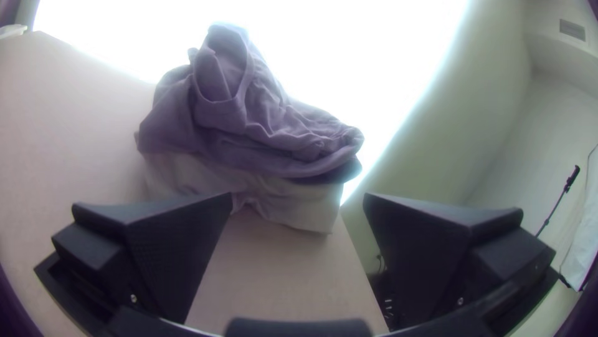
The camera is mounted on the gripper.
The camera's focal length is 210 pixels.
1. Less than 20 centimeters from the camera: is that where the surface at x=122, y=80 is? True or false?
False
